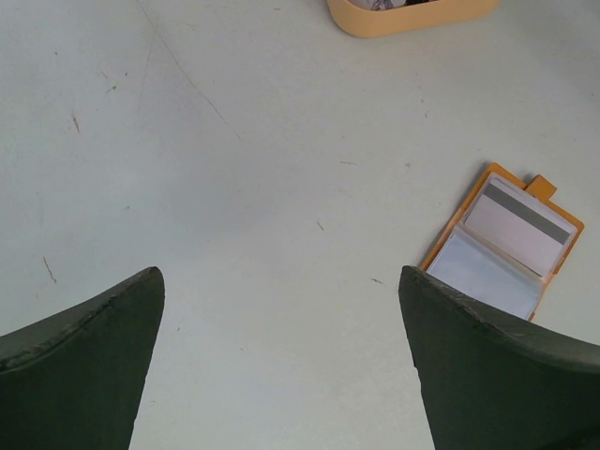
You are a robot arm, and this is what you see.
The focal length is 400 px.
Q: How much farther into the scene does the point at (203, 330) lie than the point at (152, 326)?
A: approximately 20.6 cm
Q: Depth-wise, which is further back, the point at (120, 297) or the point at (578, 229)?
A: the point at (578, 229)
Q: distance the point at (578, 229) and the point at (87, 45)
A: approximately 50.6 cm
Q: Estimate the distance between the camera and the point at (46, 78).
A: approximately 38.2 cm
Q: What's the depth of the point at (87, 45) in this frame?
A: approximately 39.4 cm
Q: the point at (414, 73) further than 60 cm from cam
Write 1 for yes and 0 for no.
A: 0
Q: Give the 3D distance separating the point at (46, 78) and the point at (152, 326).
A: approximately 36.4 cm
